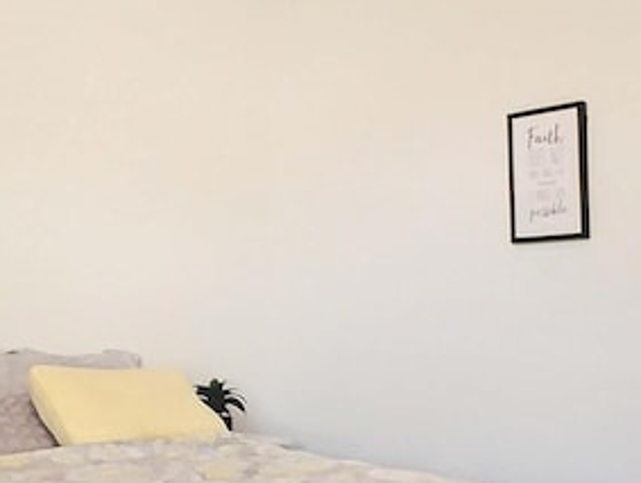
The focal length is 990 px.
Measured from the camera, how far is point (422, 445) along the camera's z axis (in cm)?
376

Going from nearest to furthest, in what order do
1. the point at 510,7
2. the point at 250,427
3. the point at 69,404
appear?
the point at 69,404, the point at 510,7, the point at 250,427

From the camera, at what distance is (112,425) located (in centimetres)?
300

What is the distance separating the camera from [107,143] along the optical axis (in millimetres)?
3763

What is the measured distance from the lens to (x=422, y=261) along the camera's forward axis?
3.81 m

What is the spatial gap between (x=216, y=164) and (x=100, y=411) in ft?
4.73

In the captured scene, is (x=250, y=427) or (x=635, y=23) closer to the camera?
(x=635, y=23)

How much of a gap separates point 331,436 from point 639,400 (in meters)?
1.33

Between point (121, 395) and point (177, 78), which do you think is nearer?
point (121, 395)

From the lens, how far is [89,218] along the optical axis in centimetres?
368

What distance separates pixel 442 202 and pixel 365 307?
1.79 ft

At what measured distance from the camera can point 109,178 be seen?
3.76m

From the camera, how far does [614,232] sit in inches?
129

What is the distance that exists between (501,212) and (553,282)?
320mm

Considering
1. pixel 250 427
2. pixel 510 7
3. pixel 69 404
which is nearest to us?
pixel 69 404

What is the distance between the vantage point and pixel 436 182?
378 centimetres

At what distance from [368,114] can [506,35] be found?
2.23 feet

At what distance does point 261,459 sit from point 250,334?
4.82 feet

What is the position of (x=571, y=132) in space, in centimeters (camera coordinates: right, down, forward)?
(84, -36, 336)

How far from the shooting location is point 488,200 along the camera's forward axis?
3.61m

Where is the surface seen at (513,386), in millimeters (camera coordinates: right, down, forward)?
(668, 505, 3512)

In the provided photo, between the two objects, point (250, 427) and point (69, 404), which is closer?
point (69, 404)

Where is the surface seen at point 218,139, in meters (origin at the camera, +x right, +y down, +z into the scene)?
(-0.43, -0.43, 4.18)
